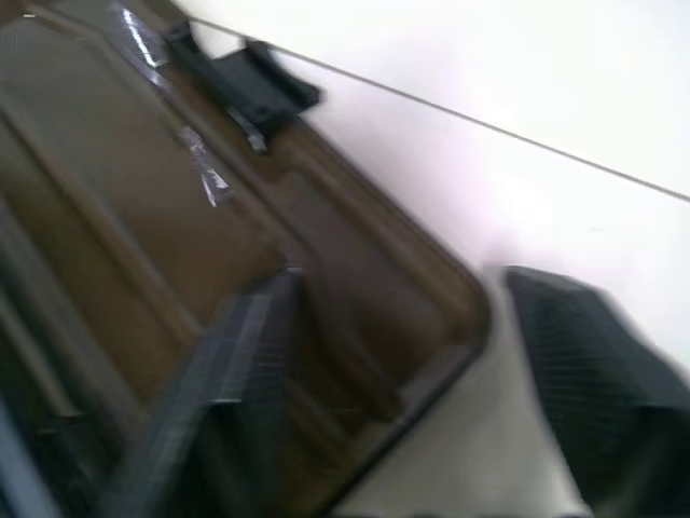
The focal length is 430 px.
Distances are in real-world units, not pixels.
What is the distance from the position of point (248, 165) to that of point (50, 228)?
0.171 ft

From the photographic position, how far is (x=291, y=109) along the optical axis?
119 mm

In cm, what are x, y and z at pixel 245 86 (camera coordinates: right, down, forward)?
(-2.7, -4.9, 12.2)

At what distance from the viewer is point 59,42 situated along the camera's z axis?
0.133 meters

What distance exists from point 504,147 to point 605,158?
3.1 cm

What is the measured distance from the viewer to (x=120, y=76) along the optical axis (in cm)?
12.7

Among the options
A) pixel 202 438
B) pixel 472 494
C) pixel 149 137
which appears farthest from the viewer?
pixel 149 137

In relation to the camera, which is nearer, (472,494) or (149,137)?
(472,494)

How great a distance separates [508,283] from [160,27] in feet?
0.430

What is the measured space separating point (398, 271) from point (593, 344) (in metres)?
0.044

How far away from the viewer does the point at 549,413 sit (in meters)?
0.078

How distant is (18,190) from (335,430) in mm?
103

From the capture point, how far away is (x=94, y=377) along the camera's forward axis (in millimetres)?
91

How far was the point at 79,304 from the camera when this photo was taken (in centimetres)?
9.8

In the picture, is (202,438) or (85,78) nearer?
(202,438)

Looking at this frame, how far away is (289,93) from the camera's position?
12.3 centimetres

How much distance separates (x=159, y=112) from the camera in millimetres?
122

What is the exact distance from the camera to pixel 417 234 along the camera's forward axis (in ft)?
0.337

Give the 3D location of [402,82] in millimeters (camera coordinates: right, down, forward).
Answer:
(20, -57, 139)

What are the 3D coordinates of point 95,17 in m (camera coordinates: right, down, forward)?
(-0.080, -0.078, 0.138)

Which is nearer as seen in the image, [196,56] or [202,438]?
[202,438]

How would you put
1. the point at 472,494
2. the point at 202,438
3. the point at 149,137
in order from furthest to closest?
1. the point at 149,137
2. the point at 472,494
3. the point at 202,438

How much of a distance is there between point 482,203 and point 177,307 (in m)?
0.085
